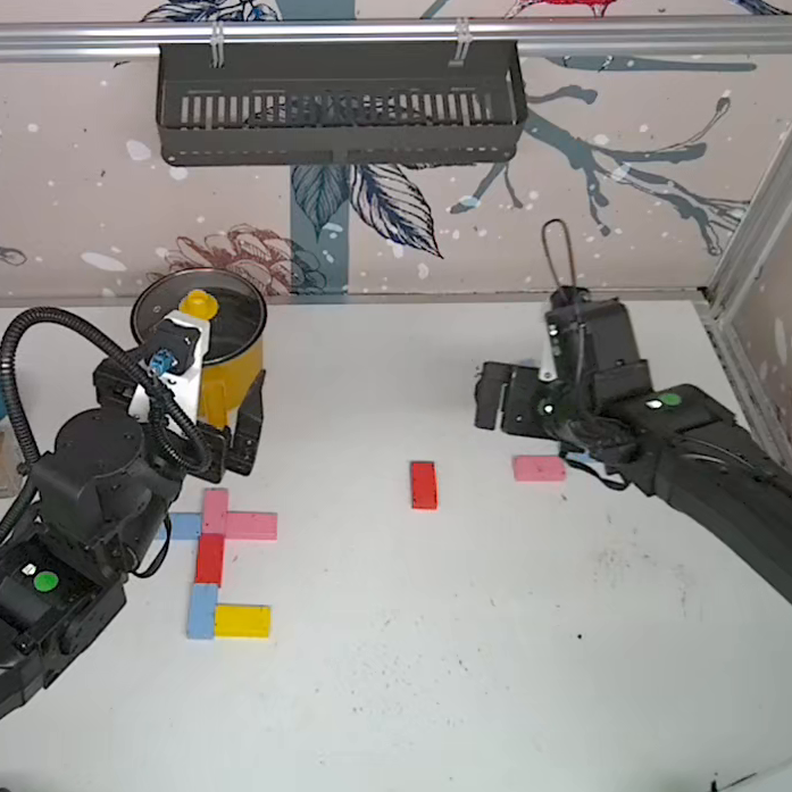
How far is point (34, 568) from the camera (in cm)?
54.7
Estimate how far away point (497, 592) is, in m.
0.934
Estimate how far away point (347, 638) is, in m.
0.907
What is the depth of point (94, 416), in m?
0.545
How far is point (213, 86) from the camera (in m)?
0.955
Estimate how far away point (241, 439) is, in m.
0.652
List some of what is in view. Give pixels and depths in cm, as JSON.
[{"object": "pink block", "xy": [239, 526], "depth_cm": 98.6}, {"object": "black hanging shelf basket", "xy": [244, 106], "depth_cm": 108.3}]
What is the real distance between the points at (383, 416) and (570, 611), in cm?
32.3
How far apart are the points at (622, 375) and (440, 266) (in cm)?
59.2
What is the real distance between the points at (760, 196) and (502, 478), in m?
0.538
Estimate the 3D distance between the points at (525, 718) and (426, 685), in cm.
10.4
